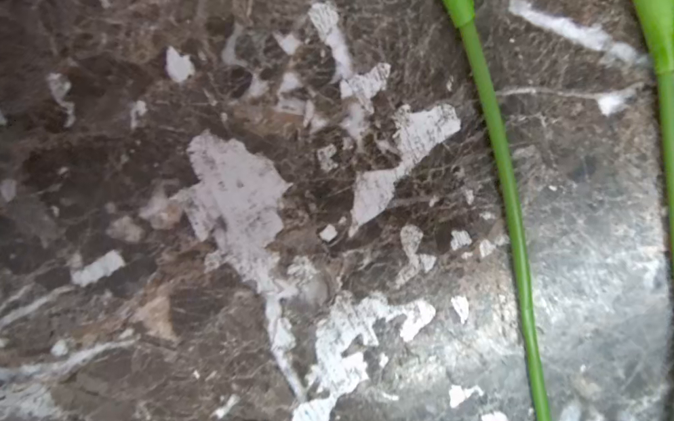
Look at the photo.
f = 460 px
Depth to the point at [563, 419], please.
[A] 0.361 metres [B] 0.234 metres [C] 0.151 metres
C

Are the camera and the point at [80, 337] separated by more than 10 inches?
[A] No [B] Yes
A

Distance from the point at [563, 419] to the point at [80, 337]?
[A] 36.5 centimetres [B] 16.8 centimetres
B

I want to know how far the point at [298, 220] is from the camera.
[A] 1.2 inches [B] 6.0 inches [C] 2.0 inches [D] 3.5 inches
B

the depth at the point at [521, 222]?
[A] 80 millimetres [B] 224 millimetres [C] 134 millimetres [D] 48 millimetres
C

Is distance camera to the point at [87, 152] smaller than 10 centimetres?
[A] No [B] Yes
A

